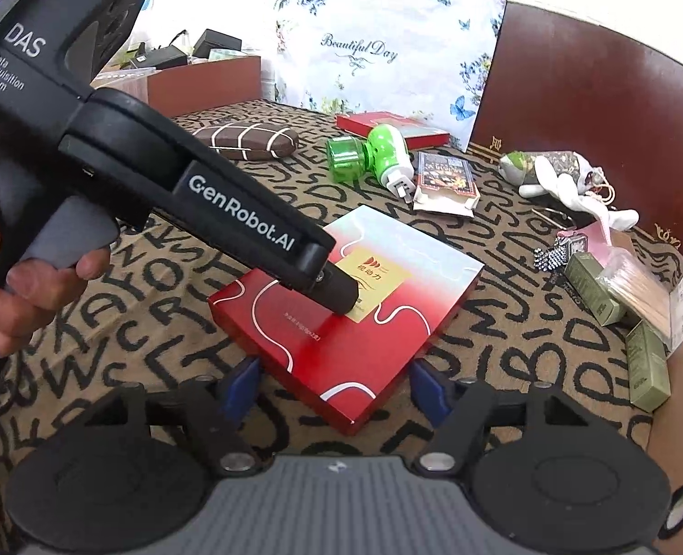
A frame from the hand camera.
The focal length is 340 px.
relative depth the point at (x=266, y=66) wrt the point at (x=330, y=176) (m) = 0.311
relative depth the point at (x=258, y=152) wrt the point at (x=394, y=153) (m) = 0.055
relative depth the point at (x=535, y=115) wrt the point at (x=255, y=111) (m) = -0.223
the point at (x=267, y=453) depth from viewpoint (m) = 0.130
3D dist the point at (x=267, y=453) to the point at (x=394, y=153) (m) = 0.272
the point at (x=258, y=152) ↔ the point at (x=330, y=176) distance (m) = 0.090
